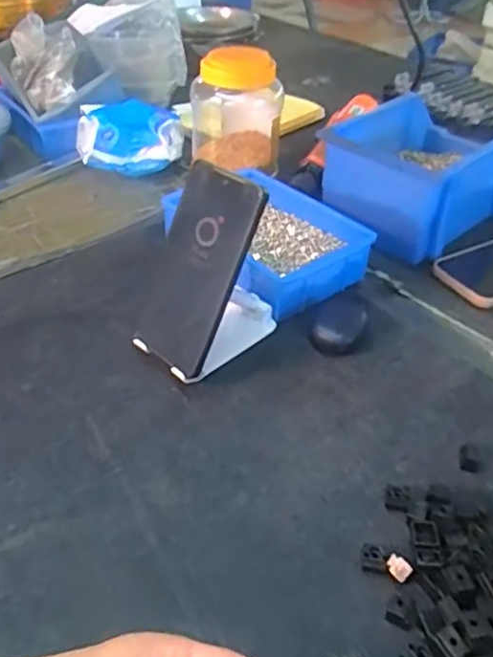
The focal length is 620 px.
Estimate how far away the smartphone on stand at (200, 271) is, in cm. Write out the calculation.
Edge pixels: (234, 172), (163, 361)
True span ≈ 16.7 cm
Span in pixels = √((234 − 163)² + (361 − 172)²) = 202 px
Depth = focal length × true span / span in pixels = 620 × 16.7 / 202 = 51.3 cm
